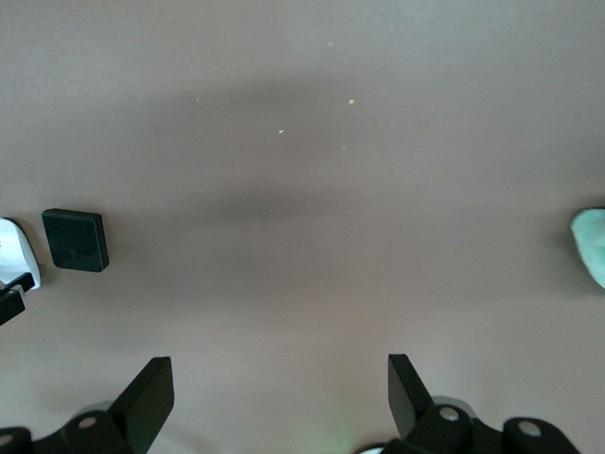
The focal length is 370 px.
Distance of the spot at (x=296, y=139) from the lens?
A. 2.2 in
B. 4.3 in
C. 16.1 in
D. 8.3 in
C
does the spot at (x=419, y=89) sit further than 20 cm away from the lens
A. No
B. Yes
B
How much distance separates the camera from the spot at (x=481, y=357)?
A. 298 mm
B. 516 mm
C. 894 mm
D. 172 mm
B
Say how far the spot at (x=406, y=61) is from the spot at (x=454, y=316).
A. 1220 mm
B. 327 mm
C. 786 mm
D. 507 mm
B
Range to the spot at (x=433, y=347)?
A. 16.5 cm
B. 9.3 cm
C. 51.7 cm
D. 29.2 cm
C
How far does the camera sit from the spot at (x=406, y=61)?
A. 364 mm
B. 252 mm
A
